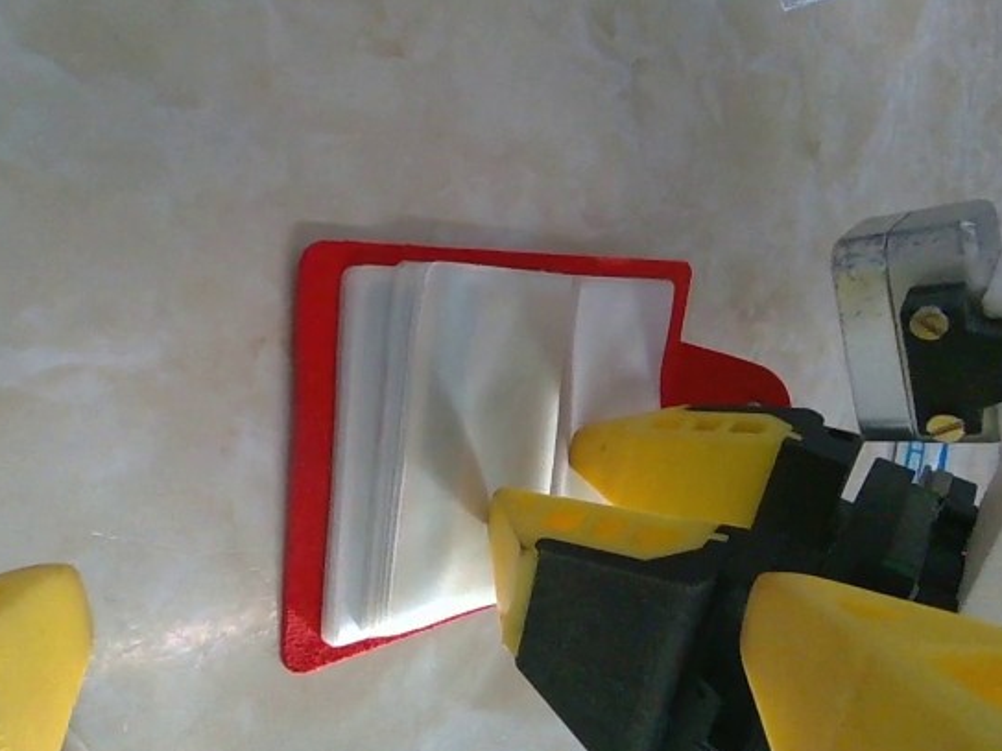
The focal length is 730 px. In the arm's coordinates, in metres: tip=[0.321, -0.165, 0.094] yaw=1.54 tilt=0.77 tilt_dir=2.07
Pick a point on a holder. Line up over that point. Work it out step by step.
Holder: at (316, 447)
Where the gripper would land: (172, 472)
Offset right in the image: about 0.033 m
Offset up in the image: about 0.001 m
Image right, in the arm's axes = (cos(yaw), sin(yaw)) = (cos(1.54), sin(1.54)) = (0.031, 1.000)
Image up, in the arm's axes = (-sin(yaw), cos(yaw)) = (-1.000, 0.031)
Move = offset right * image right + offset up * image up = 0.033 * (0.031, 1.000) + 0.001 * (-1.000, 0.031) = (0.000, 0.033) m
Target = tip + move = (0.321, -0.165) + (0.000, 0.033) = (0.321, -0.132) m
Distance to move = sqrt(0.000^2 + 0.033^2) = 0.033 m
Lined up already (within 0.02 m)? 0.033 >= 0.02, so no
